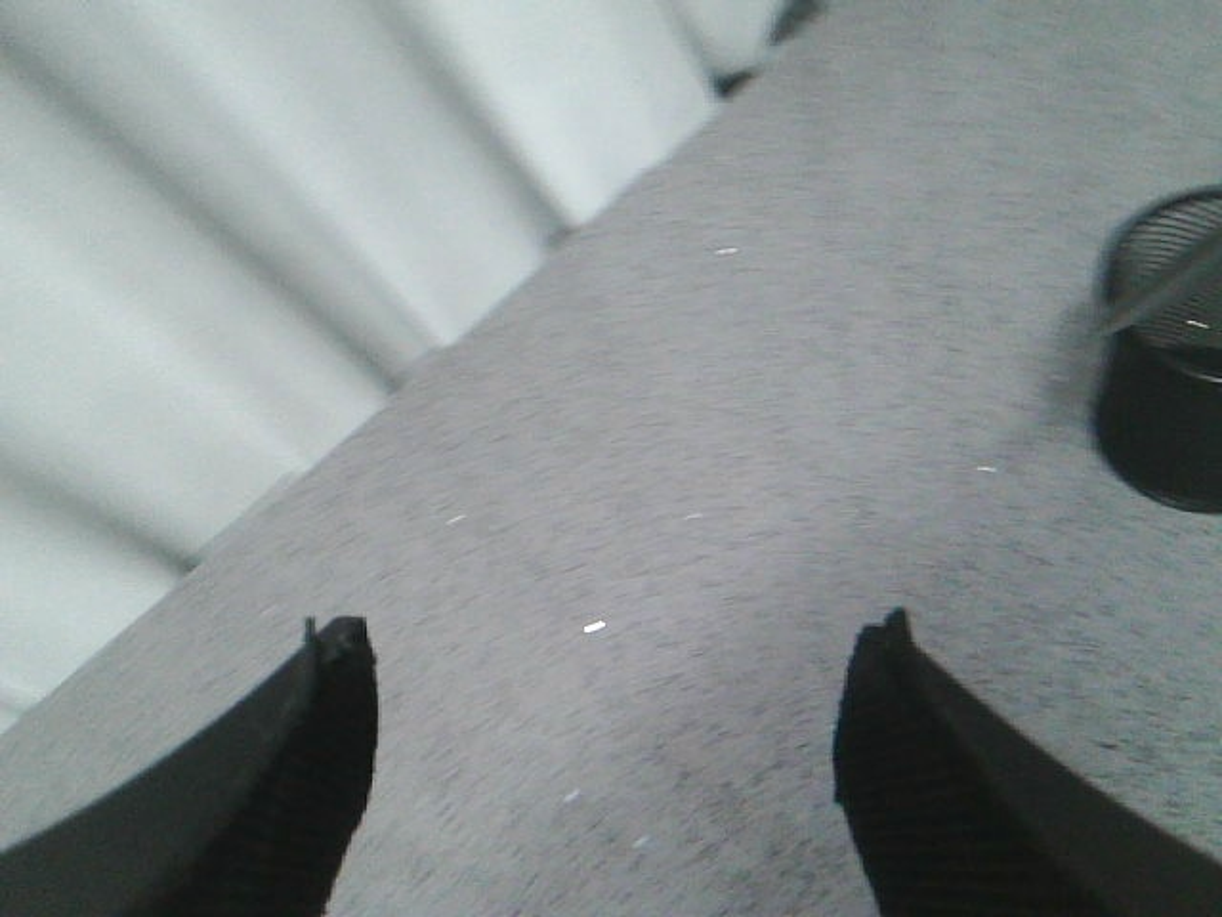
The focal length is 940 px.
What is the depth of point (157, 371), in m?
0.45
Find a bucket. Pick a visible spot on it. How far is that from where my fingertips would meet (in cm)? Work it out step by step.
Where the fingertips would meet: at (609, 688), depth ≈ 11.6 cm
Bucket: at (1169, 402), depth ≈ 33.9 cm
Forward = object depth − fingertip depth = 33.9 − 11.6 = 22.3 cm
Right of the fingertips ≈ 19.9 cm
Down from the fingertips ≈ -4.0 cm
Straight-line distance = √(forward² + right² + down²) = √(22.3² + 19.9² + (-4.0)²) = 30.2 cm
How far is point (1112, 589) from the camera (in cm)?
37.8
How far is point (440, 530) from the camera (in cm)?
49.5
